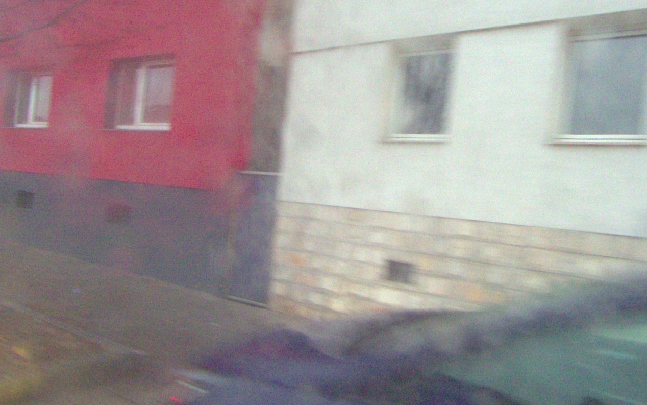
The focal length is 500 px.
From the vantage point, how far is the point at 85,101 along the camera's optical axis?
376 inches

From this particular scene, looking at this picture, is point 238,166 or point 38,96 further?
point 38,96

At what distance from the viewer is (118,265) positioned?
8753 mm

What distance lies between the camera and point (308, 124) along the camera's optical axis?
6.68 m

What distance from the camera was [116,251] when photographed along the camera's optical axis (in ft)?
28.8

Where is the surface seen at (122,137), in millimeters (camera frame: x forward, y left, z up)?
(8916, 3415, 1069)

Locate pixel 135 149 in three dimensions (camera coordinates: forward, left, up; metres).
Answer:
(8.65, 3.10, 0.85)

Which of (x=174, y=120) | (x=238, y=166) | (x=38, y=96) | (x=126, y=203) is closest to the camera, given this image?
(x=238, y=166)

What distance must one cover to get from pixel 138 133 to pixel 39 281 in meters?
2.77

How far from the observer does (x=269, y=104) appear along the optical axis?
797cm

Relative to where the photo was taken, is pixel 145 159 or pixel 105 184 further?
pixel 105 184

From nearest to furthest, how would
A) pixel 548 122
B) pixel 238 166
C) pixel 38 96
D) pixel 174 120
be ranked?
pixel 548 122 < pixel 238 166 < pixel 174 120 < pixel 38 96

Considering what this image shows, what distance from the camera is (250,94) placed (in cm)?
759

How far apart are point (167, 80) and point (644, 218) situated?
7694 mm

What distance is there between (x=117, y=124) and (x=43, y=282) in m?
3.27

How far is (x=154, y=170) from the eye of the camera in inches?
329

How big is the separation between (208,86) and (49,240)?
4776mm

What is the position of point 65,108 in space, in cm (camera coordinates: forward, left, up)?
(992, 485, 170)

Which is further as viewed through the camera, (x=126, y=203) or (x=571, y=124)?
(x=126, y=203)

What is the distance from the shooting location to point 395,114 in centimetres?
614

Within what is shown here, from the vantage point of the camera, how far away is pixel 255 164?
781cm

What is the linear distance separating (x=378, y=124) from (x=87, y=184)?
5.95 metres

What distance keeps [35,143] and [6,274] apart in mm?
3854
